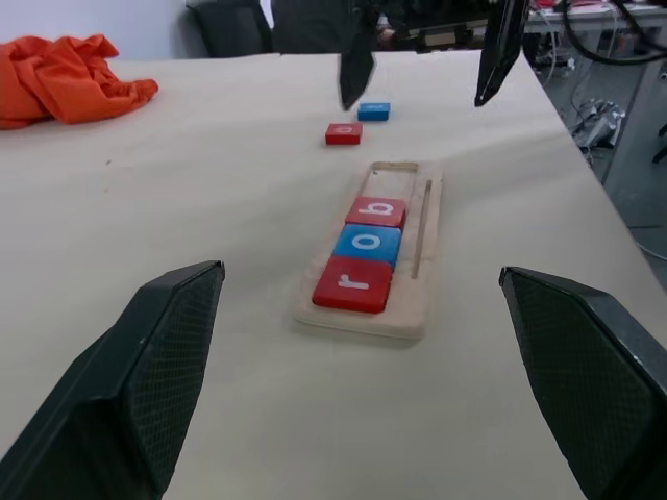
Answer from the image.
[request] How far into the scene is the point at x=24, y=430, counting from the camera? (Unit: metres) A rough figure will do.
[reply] 0.05 metres
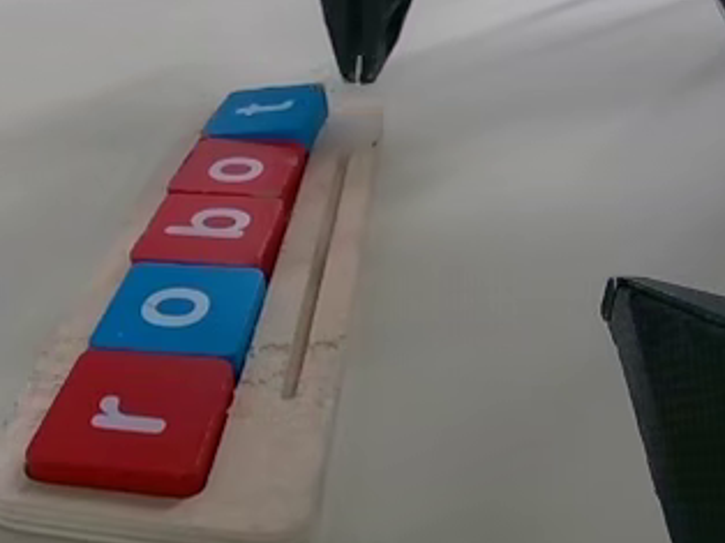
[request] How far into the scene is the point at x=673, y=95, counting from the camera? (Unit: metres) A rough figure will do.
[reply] 0.29 metres
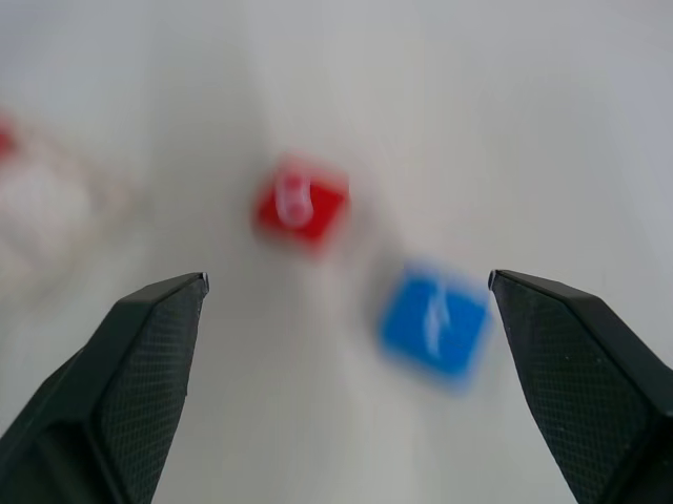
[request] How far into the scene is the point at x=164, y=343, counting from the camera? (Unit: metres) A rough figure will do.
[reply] 0.08 metres
